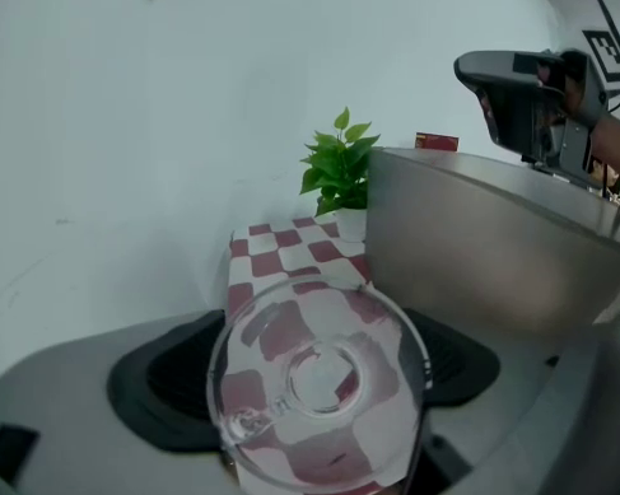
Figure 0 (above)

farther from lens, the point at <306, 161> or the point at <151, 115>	point at <151, 115>
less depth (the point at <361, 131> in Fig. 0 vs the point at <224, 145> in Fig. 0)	point at <361, 131> in Fig. 0
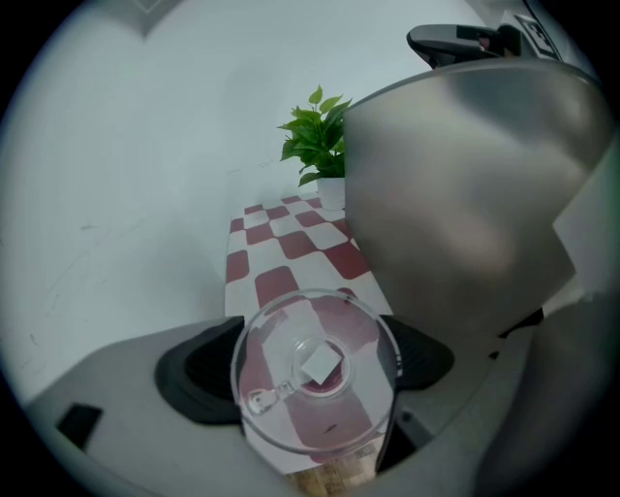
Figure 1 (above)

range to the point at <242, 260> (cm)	28
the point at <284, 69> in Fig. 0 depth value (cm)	40
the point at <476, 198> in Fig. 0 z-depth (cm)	9
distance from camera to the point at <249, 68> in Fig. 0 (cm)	38
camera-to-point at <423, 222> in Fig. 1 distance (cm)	10
